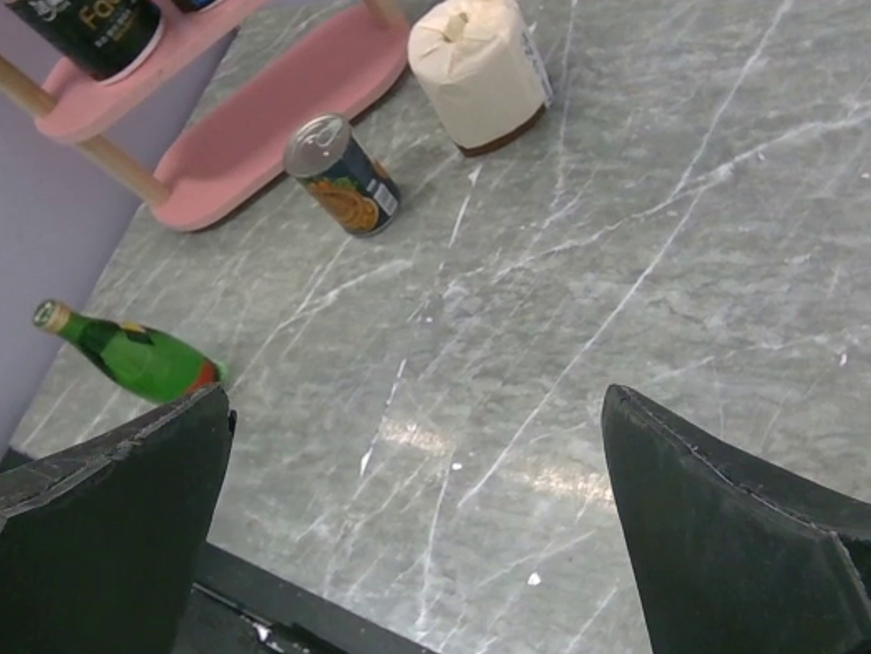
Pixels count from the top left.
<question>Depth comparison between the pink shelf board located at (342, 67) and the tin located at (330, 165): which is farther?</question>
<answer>pink shelf board</answer>
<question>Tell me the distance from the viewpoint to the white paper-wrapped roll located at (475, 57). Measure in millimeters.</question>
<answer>566</answer>
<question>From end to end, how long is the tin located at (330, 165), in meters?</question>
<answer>0.126</answer>
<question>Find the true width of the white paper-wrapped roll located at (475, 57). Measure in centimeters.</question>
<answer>10.6</answer>
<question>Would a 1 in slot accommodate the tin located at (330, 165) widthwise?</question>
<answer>Nope.</answer>
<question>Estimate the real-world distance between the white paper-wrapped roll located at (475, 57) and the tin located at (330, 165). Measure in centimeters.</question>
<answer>15.9</answer>
